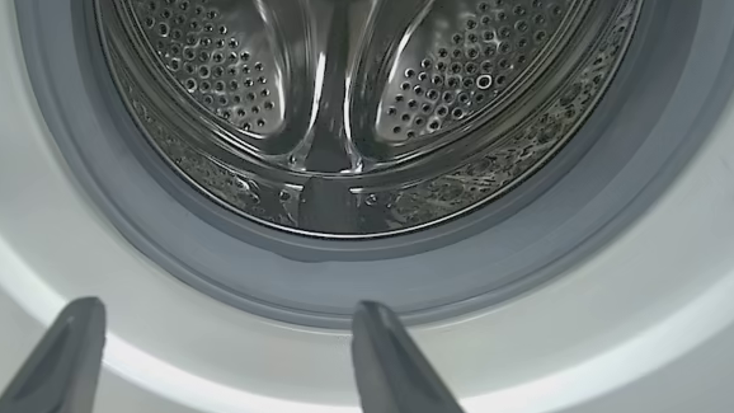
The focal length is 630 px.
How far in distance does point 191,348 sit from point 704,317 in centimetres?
30.3

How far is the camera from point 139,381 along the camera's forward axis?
39.6 centimetres

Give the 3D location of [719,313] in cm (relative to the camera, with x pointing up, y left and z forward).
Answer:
(-5.9, -18.9, 37.2)

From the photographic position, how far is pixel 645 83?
331mm

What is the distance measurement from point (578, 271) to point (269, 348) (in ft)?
0.629

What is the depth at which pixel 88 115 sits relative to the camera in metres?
0.317

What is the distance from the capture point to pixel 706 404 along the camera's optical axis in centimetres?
40.5

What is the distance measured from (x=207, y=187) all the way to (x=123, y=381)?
143 millimetres

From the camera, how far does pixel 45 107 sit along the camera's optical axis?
1.011ft

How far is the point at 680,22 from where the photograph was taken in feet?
1.009

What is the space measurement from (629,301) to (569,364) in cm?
5.4

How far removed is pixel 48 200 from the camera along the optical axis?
13.41 inches

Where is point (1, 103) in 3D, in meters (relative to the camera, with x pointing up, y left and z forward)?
(0.056, 0.193, 0.309)

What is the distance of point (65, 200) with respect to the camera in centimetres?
34.1
